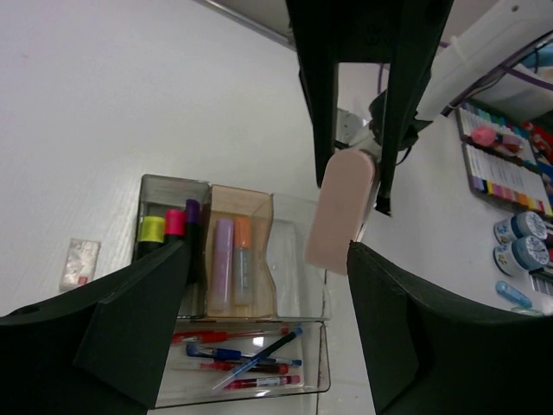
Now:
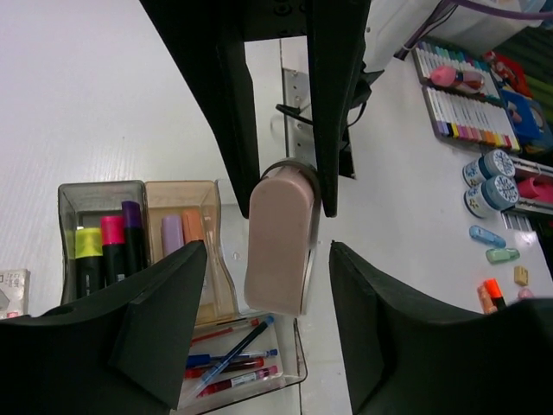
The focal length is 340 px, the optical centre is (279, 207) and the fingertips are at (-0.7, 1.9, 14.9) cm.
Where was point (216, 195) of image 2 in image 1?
[270, 208]
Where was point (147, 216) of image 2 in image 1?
[209, 214]
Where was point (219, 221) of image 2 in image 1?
[269, 232]
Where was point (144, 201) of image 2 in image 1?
[207, 202]
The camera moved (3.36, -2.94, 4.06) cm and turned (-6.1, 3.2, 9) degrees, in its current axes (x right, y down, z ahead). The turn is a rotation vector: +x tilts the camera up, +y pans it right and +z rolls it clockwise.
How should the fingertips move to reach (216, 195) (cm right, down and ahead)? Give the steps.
Match in image 1: (270, 208)
Lens distortion: small
Corrected for the turn = (270, 208) rotated by (6.1, -3.2, -9) degrees = (248, 175)
Shift in x = 248 - 216 = 32 px
Pixels from centre = 248 - 279 = -31 px
Depth = (focal length * move right - pixels from centre * move ahead) / shift = (340 * 3.36 - (-31) * 4.06) / 32 = (1142.4 - (-125.86)) / 32 = 1268.26 / 32 = 39.6 cm
Right of the camera = (x - centre x) * depth / focal length = (216 - 279) * 39.6 / 340 = -7.3 cm
Down from the camera = (y - centre y) * depth / focal length = (195 - 207) * 39.6 / 340 = -1.4 cm
From the fingertips = (right, down, depth) - fingertips = (-7.3, -1.4, 39.6) - (-0.7, 1.9, 14.9) = (-6.6, -3.3, 24.7) cm
Would the fingertips close on that exact spot? no
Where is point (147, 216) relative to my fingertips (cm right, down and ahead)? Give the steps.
Match in image 1: (209, 214)
Lens distortion: small
Corrected for the turn = (209, 214) rotated by (6.1, -3.2, -9) degrees = (188, 190)
Shift in x = 188 - 147 = 41 px
Pixels from centre = 188 - 279 = -91 px
Depth = (focal length * move right - pixels from centre * move ahead) / shift = (340 * 3.36 - (-91) * 4.06) / 41 = (1142.4 - (-369.46)) / 41 = 1511.86 / 41 = 36.9 cm
Right of the camera = (x - centre x) * depth / focal length = (147 - 279) * 36.9 / 340 = -14.3 cm
Down from the camera = (y - centre y) * depth / focal length = (216 - 207) * 36.9 / 340 = 1.0 cm
From the fingertips = (right, down, depth) - fingertips = (-14.3, 1.0, 36.9) - (-0.7, 1.9, 14.9) = (-13.6, -0.9, 22.0) cm
Would the fingertips close on that exact spot? no
